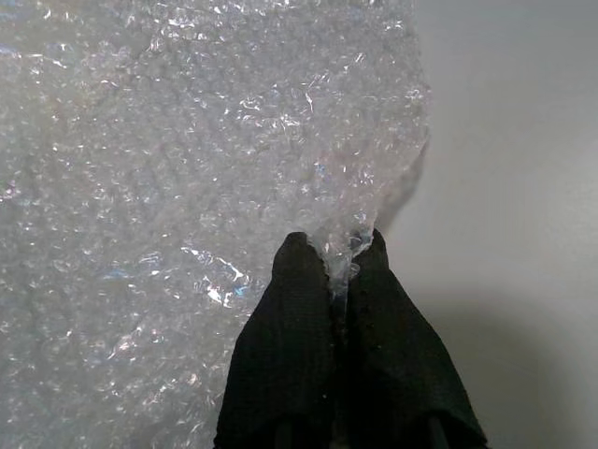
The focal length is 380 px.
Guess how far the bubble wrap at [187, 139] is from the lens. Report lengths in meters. Somewhere near 0.130 m.
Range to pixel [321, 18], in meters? That's 0.127 m.
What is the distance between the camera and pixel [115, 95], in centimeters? Maybe 14.1 cm.
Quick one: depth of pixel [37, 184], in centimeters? Roughly 13.2 cm from the viewpoint.
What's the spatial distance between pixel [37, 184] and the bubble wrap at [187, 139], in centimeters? It comes to 5.5 cm.
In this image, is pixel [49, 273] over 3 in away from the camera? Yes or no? yes
